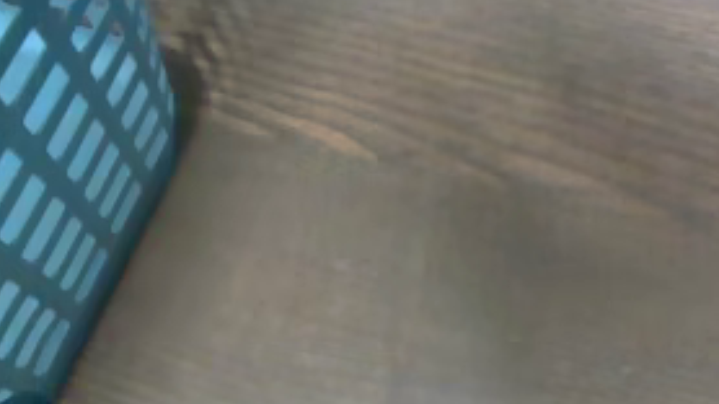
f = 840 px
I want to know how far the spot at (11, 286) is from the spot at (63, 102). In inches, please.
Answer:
2.9 in
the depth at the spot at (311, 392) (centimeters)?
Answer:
42.5 cm
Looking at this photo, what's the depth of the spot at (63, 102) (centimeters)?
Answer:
31.8 cm
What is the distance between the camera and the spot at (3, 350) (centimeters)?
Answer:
34.3 cm
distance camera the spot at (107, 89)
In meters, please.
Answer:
0.350 m
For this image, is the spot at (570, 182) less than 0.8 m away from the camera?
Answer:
yes
